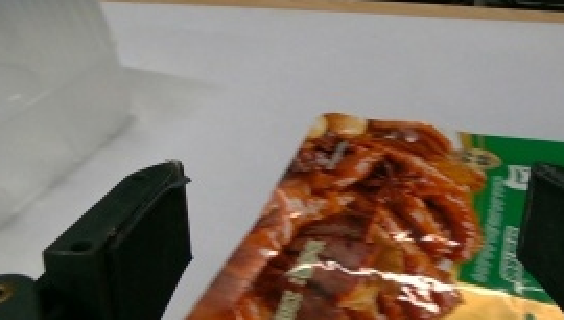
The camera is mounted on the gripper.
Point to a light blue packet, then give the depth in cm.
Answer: The camera can't see the light blue packet from here.
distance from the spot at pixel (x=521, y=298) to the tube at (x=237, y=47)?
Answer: There isn't a tube in this view.
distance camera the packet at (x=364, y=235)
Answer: Approx. 19.2 centimetres
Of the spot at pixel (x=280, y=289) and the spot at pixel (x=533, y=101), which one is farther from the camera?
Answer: The spot at pixel (x=533, y=101)
